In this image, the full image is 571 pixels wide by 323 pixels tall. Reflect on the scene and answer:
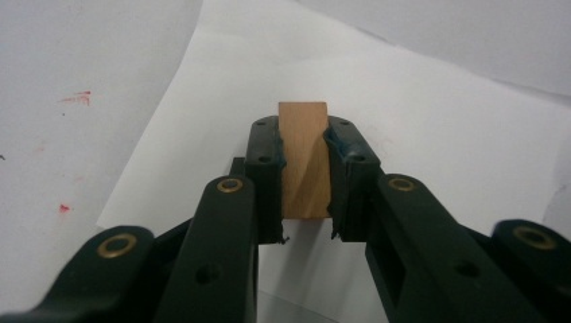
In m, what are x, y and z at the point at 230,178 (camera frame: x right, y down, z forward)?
(-0.015, 0.004, 0.080)

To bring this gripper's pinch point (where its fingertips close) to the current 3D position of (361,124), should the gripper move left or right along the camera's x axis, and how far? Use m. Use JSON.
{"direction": "right", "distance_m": 0.024}

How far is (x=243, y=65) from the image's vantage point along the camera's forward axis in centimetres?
11.3

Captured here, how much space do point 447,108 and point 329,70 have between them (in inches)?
1.91

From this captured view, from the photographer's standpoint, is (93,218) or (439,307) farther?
(93,218)

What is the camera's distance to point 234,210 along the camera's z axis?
6.8 centimetres

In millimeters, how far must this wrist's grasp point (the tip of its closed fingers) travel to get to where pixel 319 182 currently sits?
20

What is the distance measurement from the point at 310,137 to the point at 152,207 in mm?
63

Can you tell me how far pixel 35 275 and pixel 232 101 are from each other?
0.093 m

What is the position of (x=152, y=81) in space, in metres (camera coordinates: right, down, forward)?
(-0.053, -0.032, 0.115)

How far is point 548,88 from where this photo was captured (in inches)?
4.51

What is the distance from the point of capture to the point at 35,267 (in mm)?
103

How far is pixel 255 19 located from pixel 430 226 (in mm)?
97

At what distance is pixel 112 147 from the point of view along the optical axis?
0.111 metres

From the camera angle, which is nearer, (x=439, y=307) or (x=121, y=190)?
(x=439, y=307)

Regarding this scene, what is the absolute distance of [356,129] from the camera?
0.310 feet

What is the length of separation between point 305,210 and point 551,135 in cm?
10.1

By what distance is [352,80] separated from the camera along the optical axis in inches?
4.49

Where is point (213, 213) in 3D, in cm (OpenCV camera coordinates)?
(-1.7, 1.2, 6.7)

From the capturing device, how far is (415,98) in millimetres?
114

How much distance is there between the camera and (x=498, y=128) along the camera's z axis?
0.112m

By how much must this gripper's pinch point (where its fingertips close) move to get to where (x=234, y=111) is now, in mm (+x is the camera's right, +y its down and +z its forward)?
(-24, -15, 3)

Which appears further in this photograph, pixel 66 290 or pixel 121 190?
pixel 121 190

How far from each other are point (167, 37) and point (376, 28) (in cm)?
8.5

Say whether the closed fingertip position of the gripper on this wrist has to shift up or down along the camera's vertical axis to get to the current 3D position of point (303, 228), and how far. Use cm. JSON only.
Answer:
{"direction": "down", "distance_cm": 2.8}
